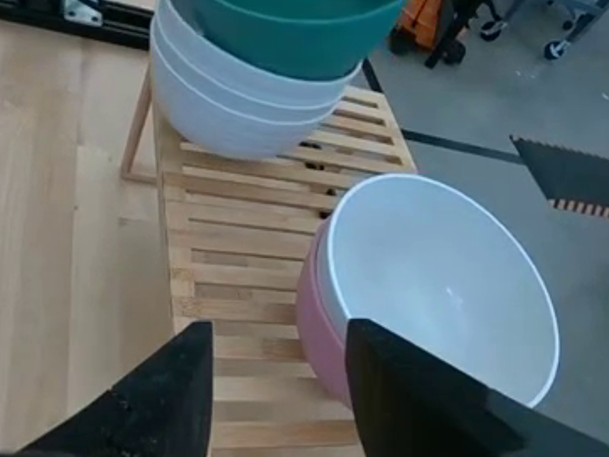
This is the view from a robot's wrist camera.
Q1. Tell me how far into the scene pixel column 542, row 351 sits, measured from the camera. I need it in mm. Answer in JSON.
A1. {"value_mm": 326}

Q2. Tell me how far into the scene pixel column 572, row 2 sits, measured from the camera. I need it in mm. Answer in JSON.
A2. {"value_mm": 3839}

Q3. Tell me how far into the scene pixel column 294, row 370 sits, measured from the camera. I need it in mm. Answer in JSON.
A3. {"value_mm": 343}

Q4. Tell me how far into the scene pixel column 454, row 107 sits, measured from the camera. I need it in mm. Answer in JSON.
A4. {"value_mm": 2942}

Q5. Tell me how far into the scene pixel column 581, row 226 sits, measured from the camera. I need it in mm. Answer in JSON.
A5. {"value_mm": 2721}

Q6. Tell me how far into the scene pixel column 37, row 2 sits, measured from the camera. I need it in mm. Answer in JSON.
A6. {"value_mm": 669}

